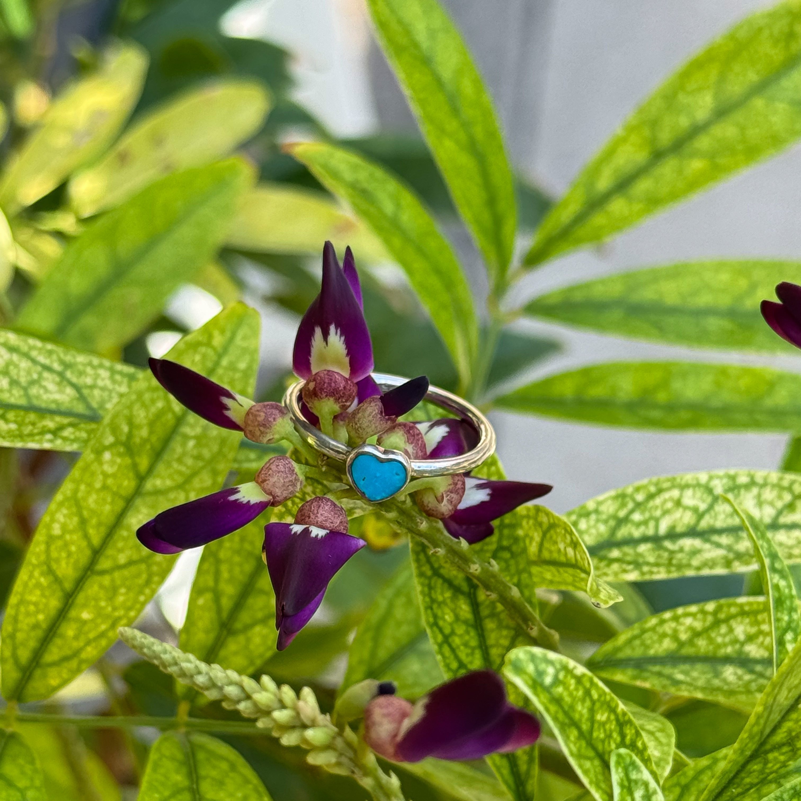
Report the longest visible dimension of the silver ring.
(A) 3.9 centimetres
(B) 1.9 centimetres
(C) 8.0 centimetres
B
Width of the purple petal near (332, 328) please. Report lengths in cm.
0.7 centimetres
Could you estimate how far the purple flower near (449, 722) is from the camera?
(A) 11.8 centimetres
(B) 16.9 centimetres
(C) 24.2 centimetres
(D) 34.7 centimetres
A
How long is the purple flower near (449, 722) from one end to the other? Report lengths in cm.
1.5 centimetres
